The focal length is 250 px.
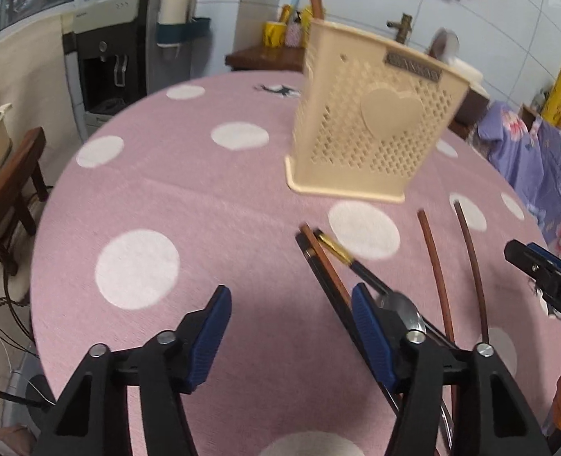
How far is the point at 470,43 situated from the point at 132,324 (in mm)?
1373

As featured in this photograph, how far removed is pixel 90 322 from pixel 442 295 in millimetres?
277

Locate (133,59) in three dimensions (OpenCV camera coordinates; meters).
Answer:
(-0.404, -0.448, 0.476)

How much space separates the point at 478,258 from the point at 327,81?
0.804 ft

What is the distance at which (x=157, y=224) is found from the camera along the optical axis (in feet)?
0.62

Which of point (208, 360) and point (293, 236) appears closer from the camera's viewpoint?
point (208, 360)

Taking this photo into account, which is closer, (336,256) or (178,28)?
(336,256)

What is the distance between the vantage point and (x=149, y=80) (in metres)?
0.56

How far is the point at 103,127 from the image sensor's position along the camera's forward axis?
0.28m

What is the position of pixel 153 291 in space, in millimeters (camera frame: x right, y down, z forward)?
(-88, 44, 154)

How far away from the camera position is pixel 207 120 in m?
0.31

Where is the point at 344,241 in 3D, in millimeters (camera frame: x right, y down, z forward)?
(54, 11, 207)

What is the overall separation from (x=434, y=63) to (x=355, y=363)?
0.22 metres

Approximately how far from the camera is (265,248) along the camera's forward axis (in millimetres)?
191

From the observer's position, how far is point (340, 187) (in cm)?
23.8

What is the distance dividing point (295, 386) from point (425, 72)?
0.24 meters

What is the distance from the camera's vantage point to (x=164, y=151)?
0.839 feet

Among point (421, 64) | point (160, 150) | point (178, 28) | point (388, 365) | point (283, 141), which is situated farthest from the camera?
point (178, 28)

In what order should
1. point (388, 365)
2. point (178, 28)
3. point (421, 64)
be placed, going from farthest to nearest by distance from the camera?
point (178, 28), point (421, 64), point (388, 365)

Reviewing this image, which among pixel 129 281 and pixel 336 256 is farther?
pixel 336 256

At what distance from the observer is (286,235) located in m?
0.20

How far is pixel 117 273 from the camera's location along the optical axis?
15.7 centimetres

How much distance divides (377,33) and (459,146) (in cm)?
73.7
